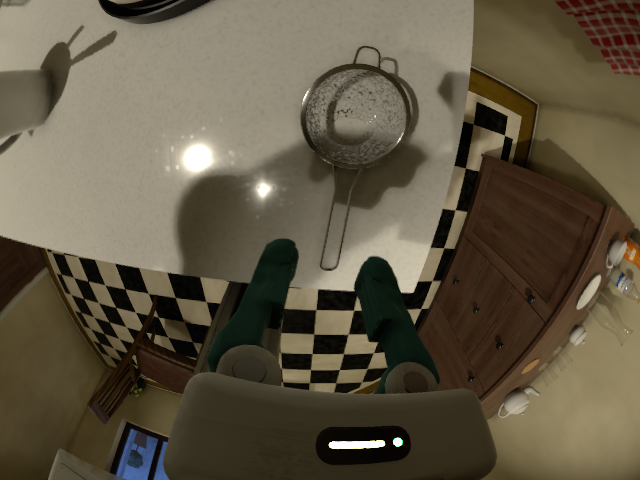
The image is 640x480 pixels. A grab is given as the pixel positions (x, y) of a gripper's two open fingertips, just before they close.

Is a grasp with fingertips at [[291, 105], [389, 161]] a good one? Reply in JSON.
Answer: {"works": true}

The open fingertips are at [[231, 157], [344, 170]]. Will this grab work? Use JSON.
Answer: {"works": false, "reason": "finger_hits_object"}

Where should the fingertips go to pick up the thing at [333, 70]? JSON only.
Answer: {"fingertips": [[288, 114], [403, 147]]}

